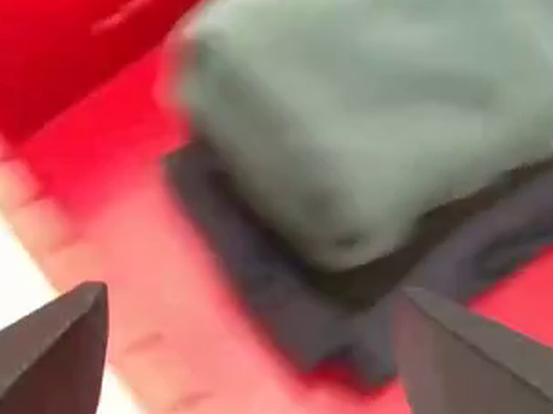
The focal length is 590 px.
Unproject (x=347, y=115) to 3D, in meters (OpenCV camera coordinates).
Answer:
(0.037, -0.050, 0.331)

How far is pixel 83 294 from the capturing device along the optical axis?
95 millimetres

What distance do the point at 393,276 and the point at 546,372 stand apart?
31.8cm

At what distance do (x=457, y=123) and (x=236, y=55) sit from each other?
0.13m

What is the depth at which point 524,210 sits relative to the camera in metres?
0.40

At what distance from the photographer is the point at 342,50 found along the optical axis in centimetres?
33.1

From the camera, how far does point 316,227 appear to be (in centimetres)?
34.7

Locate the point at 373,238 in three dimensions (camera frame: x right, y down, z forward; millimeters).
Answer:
(52, 17, 341)

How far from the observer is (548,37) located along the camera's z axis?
358 millimetres

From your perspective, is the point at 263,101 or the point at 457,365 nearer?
the point at 457,365

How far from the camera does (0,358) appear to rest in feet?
0.23

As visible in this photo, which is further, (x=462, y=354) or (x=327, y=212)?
(x=327, y=212)

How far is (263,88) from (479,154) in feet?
0.42

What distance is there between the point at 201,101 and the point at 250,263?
4.58 inches

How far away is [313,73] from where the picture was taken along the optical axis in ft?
1.08

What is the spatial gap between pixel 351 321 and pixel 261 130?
0.451ft

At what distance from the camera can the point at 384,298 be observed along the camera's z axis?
0.39 meters

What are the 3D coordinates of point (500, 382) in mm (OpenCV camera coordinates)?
(28, 22, 79)

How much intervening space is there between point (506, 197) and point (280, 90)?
17.2 cm

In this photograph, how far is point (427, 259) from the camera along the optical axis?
392 mm
